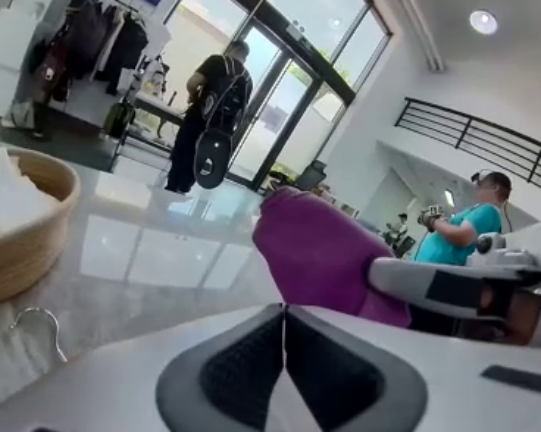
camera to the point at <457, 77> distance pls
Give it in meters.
3.570 m
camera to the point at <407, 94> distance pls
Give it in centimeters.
433.1 cm
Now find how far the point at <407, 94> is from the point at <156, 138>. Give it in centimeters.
544.5 cm
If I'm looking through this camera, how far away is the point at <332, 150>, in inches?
162.7 in
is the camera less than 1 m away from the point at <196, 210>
yes
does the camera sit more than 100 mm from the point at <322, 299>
yes
